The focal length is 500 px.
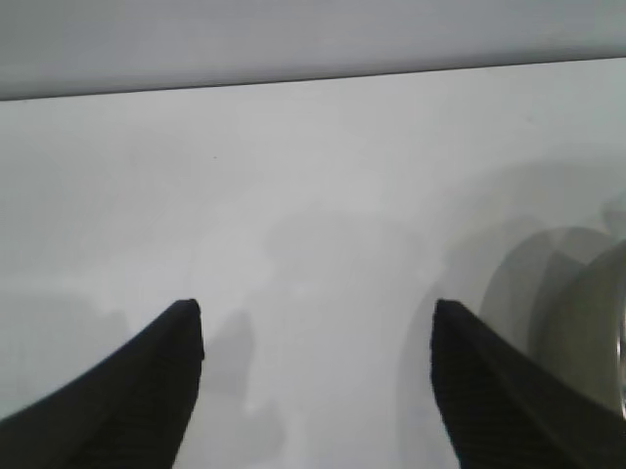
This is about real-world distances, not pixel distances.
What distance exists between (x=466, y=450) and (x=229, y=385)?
179 millimetres

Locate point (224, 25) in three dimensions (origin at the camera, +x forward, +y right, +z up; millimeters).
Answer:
(283, -53, 109)

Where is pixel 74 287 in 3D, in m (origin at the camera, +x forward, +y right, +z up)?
(0.246, -0.118, -0.032)

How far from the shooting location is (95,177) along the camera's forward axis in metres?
0.266

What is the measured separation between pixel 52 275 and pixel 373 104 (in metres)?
0.230

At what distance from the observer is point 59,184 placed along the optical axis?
258mm

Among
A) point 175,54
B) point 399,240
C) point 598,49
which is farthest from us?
point 598,49

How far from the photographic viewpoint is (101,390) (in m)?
0.081

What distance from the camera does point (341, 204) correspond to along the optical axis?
321mm

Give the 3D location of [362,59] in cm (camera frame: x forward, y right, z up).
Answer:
(36.0, 3.0, 11.5)

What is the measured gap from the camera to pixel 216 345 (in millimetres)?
264

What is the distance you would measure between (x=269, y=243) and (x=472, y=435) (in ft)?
0.675

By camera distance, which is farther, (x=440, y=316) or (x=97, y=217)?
(x=97, y=217)

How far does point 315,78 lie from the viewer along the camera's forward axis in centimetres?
35.8

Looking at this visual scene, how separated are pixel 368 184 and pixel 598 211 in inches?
8.24

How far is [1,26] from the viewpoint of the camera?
0.232 m

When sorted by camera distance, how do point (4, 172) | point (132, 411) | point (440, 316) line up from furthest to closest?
point (4, 172) > point (440, 316) > point (132, 411)

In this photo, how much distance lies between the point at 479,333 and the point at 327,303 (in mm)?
197

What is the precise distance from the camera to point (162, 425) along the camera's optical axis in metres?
0.096

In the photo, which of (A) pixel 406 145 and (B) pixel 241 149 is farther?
(A) pixel 406 145

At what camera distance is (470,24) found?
0.373m

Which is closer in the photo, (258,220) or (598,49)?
(258,220)

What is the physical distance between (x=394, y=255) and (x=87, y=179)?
0.185 metres
